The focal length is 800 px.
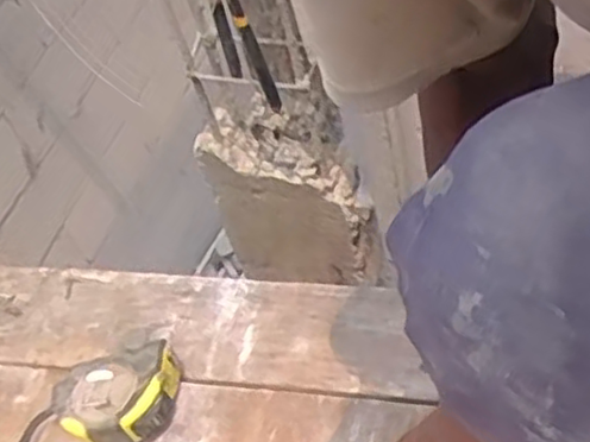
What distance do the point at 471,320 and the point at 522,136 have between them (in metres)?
0.057

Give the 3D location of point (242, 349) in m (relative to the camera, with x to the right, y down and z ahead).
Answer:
(-0.046, 0.115, 0.715)

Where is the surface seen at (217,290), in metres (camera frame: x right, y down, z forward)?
(-0.071, 0.066, 0.768)

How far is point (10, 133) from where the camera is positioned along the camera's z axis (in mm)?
2403

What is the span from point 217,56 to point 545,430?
0.792 m

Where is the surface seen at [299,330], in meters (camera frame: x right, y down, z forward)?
(0.004, 0.099, 0.718)

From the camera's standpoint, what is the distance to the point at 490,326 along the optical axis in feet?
0.724

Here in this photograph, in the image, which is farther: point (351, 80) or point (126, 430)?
point (126, 430)

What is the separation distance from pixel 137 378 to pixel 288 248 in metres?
0.436

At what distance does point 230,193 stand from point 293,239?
0.107 m

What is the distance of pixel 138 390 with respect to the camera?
0.653 m

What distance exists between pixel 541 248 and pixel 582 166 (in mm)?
26

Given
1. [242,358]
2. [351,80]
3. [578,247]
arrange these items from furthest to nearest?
1. [242,358]
2. [351,80]
3. [578,247]

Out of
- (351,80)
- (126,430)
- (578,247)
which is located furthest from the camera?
(126,430)

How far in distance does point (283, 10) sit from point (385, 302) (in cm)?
32.7

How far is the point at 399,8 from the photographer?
0.358 metres

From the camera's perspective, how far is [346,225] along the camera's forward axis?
106.7cm

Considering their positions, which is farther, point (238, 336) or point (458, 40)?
point (238, 336)

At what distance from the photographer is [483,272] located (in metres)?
0.224

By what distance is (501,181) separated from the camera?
0.748 feet

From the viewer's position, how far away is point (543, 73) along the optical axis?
481 mm

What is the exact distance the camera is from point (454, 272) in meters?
0.232
